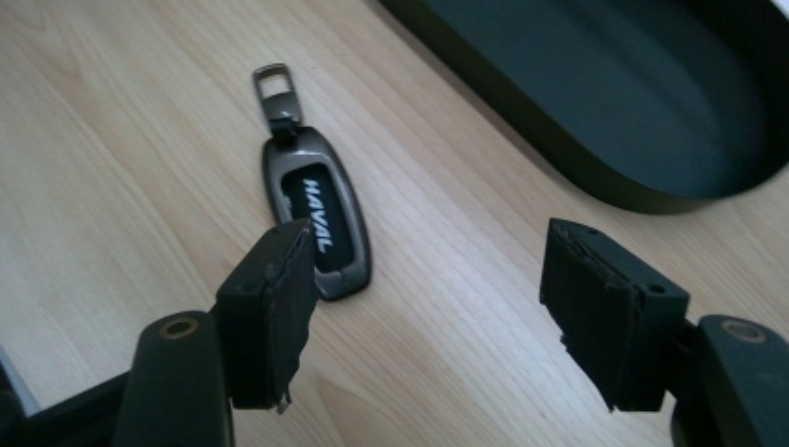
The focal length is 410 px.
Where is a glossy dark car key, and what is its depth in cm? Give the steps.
Pixel: (307, 183)
Opposite edges: (269, 195), (341, 166)
Span in pixels = √((341 − 269)² + (195 − 166)²) = 78 px
True span ≈ 3.8 cm
Distance from the camera = focal length × true span / span in pixels = 410 × 3.8 / 78 = 20.0 cm
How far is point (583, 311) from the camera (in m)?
0.082
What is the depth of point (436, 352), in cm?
19.7
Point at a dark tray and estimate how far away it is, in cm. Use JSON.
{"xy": [637, 84], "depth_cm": 24.3}
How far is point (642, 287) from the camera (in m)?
0.068
